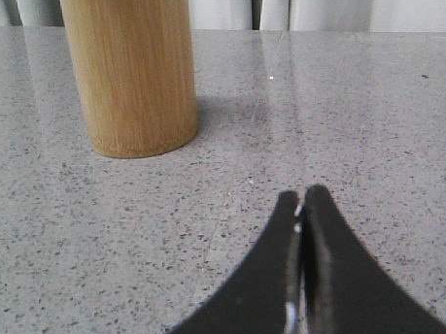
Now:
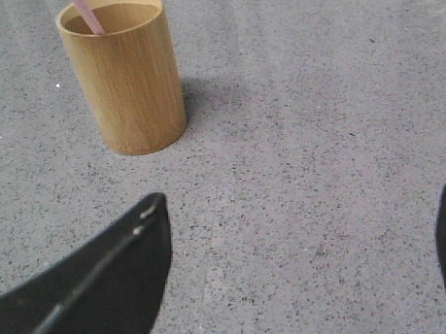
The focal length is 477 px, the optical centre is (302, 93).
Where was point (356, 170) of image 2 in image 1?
[417, 188]
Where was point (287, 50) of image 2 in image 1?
[324, 80]
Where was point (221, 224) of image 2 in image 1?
[224, 235]
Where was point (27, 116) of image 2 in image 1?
[8, 119]
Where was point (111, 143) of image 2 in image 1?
[97, 139]
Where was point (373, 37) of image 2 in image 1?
[426, 74]
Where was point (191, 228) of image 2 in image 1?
[182, 237]
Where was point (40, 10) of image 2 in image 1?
[59, 42]
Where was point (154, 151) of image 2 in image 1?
[151, 156]
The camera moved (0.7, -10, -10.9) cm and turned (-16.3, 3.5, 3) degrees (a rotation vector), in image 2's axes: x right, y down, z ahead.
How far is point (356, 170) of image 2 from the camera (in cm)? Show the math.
Match in image 1: (417, 188)
Lens distortion: small
Without the rotation = (417, 188) rotated by (16.3, -3.5, -3) degrees = (386, 45)
Disparity in y = 45 − 170 = -125 px
Pixels from centre = 45 − 93 = -48 px
Depth = (focal length × move down − pixels from centre × move ahead) ÷ disparity = (477 × (-10) − (-48) × (-10.9)) ÷ (-125) = (-4770 − 523.2) ÷ (-125) = -5293.2 ÷ (-125) = 42.3 cm
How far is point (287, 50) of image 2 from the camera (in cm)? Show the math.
Match in image 1: (324, 80)
Lens distortion: small
Without the rotation = (324, 80) rotated by (16.3, -3.5, -3) degrees = (291, -61)
Disparity in y = -61 − 50 = -111 px
Pixels from centre = -61 − 93 = -154 px
Depth = (focal length × move down − pixels from centre × move ahead) ÷ disparity = (477 × (-10) − (-154) × (-10.9)) ÷ (-111) = (-4770 − 1678.6) ÷ (-111) = -6448.6 ÷ (-111) = 58.1 cm
